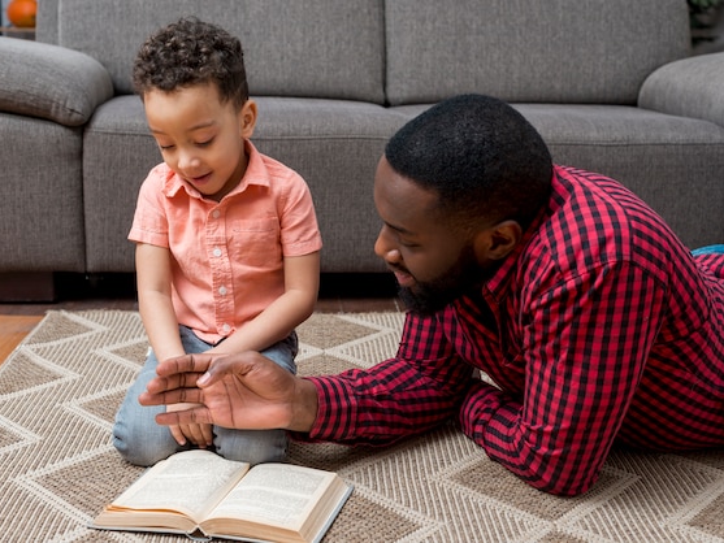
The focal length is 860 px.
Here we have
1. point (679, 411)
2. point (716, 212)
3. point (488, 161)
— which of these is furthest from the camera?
point (716, 212)

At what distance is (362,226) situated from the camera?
202 centimetres

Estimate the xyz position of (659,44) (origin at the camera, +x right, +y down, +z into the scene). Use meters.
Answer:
(0.89, -0.68, 2.58)

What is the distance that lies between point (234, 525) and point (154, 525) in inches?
4.0

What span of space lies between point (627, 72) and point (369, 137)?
100 centimetres

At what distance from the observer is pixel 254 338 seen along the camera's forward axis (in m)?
1.25

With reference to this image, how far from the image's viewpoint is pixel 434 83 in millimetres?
2472

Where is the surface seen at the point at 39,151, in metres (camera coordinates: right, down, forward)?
(-0.71, -0.26, 1.90)

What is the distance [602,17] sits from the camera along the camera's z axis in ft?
8.35

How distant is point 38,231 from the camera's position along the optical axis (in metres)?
1.94

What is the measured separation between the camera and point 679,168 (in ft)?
6.68

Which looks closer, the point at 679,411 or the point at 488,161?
the point at 488,161

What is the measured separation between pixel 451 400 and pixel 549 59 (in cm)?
148

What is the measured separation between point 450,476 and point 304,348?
0.57 m

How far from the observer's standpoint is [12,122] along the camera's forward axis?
6.20ft

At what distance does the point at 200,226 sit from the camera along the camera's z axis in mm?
1291

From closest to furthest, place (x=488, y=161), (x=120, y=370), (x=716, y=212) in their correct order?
(x=488, y=161) → (x=120, y=370) → (x=716, y=212)

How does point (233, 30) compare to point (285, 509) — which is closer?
point (285, 509)

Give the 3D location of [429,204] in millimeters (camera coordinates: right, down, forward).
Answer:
(77, -77, 986)

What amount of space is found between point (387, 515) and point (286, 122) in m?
1.11

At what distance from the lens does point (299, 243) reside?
4.28ft

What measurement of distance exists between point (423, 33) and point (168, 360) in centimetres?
166

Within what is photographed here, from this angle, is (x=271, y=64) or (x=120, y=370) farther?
(x=271, y=64)
